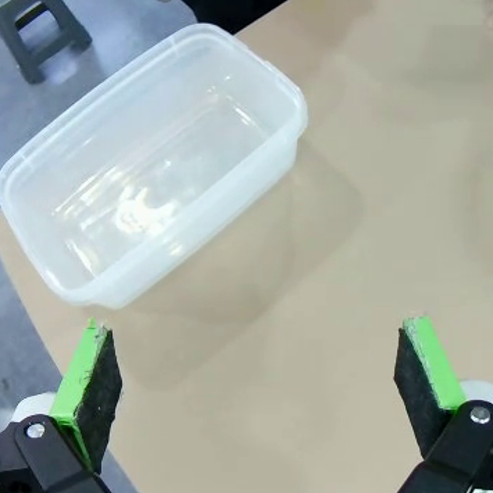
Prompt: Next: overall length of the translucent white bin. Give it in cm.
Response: 33.0 centimeters

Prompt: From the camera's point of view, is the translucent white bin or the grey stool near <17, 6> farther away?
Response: The grey stool

